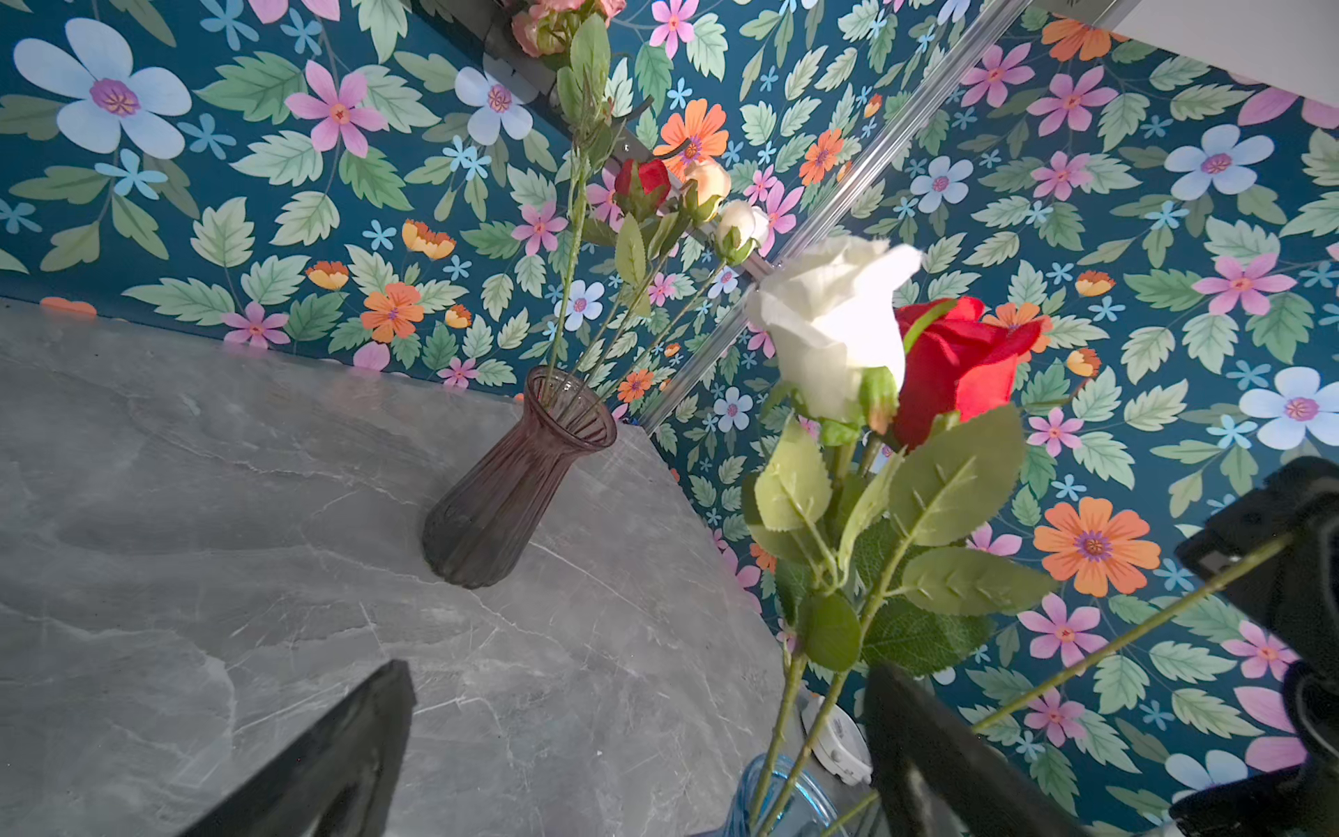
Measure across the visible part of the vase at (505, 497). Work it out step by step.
Real span ≈ 23.0 cm
Edges: (446, 580), (586, 386)
Span in pixels = √((586 - 446)² + (580 - 386)²) = 239 px
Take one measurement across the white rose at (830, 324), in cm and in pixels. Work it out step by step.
Real span ≈ 5.1 cm
Edges: (747, 312), (901, 336)
Span in pixels = √((901 - 747)² + (336 - 312)²) = 156 px
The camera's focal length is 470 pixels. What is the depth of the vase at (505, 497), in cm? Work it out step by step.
Depth = focal length × real span / span in pixels = 470 × 23.0 / 239 = 45.2 cm
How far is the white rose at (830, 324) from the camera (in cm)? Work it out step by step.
Depth = focal length × real span / span in pixels = 470 × 5.1 / 156 = 15.4 cm
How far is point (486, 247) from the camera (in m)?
0.596
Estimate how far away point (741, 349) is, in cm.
101.3
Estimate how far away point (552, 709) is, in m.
0.458
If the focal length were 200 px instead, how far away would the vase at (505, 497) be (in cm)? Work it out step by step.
Depth = focal length × real span / span in pixels = 200 × 23.0 / 239 = 19.2 cm
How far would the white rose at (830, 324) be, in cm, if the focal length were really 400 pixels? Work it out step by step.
Depth = focal length × real span / span in pixels = 400 × 5.1 / 156 = 13.1 cm
